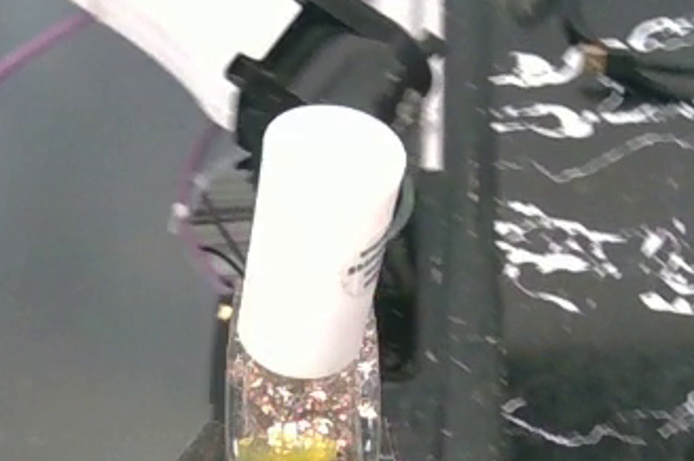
the cap at (335, 153) len: 3.3 centimetres.
the cap at (335, 153) span across: 1.5 centimetres.
est. distance the small bottle at (303, 358) to the cap at (335, 153): 2.7 centimetres.
